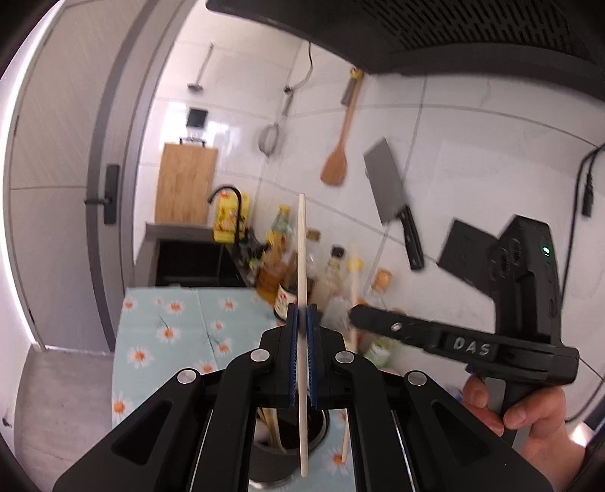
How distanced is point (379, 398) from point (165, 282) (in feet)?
3.516

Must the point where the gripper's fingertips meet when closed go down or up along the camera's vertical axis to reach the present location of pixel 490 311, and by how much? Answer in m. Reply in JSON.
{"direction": "down", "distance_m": 0.058}

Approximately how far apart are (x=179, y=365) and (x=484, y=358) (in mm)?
488

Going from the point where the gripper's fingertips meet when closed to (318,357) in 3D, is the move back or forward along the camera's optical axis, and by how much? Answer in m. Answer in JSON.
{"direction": "back", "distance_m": 0.050}

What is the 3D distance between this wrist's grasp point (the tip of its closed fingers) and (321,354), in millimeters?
49

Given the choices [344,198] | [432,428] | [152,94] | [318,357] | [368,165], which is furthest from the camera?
[152,94]

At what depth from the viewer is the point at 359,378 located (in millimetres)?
68

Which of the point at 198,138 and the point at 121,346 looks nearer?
the point at 121,346

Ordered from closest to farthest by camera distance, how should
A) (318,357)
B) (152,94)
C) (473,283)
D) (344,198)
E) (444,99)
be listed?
1. (318,357)
2. (473,283)
3. (444,99)
4. (344,198)
5. (152,94)

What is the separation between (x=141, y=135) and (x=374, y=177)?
96.2 centimetres

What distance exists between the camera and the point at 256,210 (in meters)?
1.131

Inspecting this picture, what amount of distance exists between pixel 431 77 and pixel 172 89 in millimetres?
983

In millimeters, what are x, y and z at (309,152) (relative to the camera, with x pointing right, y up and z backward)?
(18, 343, -743)

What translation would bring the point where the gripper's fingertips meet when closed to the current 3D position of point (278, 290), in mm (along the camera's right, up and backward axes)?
(-70, -68, -502)

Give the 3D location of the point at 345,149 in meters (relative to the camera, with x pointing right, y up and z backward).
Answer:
(0.114, 0.283, -0.589)

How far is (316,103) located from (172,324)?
0.834 meters

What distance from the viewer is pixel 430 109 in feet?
1.191

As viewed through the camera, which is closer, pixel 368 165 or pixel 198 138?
pixel 368 165

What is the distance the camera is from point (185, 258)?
3.206ft

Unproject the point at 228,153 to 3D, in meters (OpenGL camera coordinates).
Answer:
(-0.351, 0.463, -0.971)

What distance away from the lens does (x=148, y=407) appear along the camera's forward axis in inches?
1.84

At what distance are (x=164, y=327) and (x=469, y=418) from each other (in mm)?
579

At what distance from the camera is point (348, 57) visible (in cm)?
41.0

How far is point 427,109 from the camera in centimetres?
36.9

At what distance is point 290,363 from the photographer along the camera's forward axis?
7.9 cm

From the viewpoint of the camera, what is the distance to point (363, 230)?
1.750ft

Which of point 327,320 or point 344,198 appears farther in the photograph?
point 344,198
